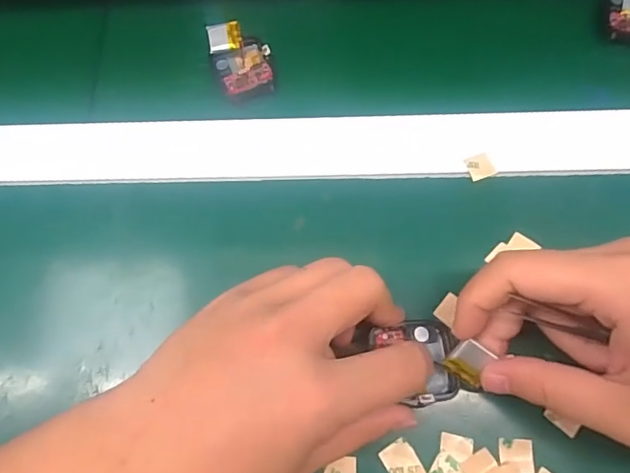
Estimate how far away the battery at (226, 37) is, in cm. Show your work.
Opposite edges: (208, 40), (241, 34)
Actual size: about 2.2 cm
Size in the image = sqrt((241 - 208)^2 + (40 - 34)^2) = 34 px
Focal length: about 480 px
Distance = focal length * actual size / size in the image = 480 * 2.2 / 34 = 31.1 cm
